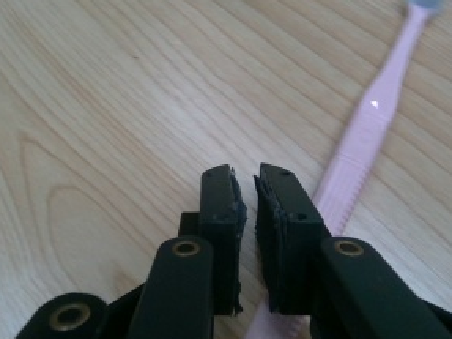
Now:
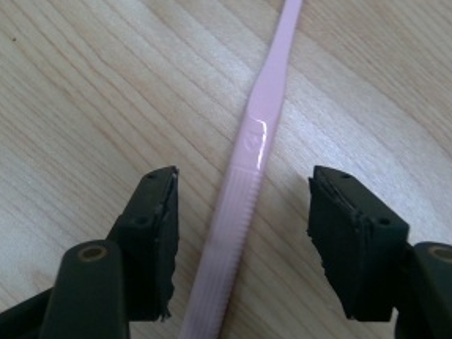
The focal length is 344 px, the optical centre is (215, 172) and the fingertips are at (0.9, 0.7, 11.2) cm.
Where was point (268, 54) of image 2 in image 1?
[379, 74]
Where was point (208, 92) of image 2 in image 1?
[319, 103]
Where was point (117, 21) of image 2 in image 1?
[233, 46]
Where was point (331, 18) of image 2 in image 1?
[438, 49]
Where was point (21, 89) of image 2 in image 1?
[135, 96]
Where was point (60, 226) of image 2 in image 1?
[155, 223]
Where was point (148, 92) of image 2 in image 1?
[260, 102]
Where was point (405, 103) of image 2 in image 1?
out of view
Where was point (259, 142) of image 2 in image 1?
[370, 138]
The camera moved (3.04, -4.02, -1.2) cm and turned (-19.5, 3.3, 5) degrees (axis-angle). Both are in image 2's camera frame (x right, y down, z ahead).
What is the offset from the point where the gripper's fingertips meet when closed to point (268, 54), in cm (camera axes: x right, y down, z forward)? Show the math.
Match in image 1: (379, 74)
Lens distortion: small
Corrected for the turn = (379, 74) rotated by (19.5, -3.3, -5) degrees = (367, -84)
Disparity in y = -84 − 54 = -138 px
Pixels from centre = -84 − 172 = -256 px
Depth = (focal length × move down − pixels from centre × move ahead) / disparity = (344 × (-4.02) − (-256) × (-1.2)) / (-138) = (-1382.88 − 307.2) / (-138) = -1690.08 / (-138) = 12.2 cm
Right of the camera = (x − centre x) × depth / focal length = (268 − 215) × 12.2 / 344 = 1.9 cm
Down from the camera = (y − centre y) × depth / focal length = (54 − 172) × 12.2 / 344 = -4.2 cm
From the fingertips = (right, down, depth) − fingertips = (1.9, -4.2, 12.2) − (0.9, 0.7, 11.2) = (1.0, -4.9, 1.0) cm
Between the fingers? no
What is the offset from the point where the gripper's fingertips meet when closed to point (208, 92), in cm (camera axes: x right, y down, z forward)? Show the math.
Match in image 1: (319, 103)
Lens distortion: small
Corrected for the turn = (319, 103) rotated by (19.5, -3.3, -5) degrees = (298, -41)
Disparity in y = -41 − 92 = -133 px
Pixels from centre = -41 − 172 = -213 px
Depth = (focal length × move down − pixels from centre × move ahead) / disparity = (344 × (-4.02) − (-213) × (-1.2)) / (-133) = (-1382.88 − 255.6) / (-133) = -1638.48 / (-133) = 12.3 cm
Right of the camera = (x − centre x) × depth / focal length = (208 − 215) × 12.3 / 344 = -0.3 cm
Down from the camera = (y − centre y) × depth / focal length = (92 − 172) × 12.3 / 344 = -2.9 cm
From the fingertips = (right, down, depth) − fingertips = (-0.3, -2.9, 12.3) − (0.9, 0.7, 11.2) = (-1.2, -3.6, 1.1) cm
Between the fingers? no
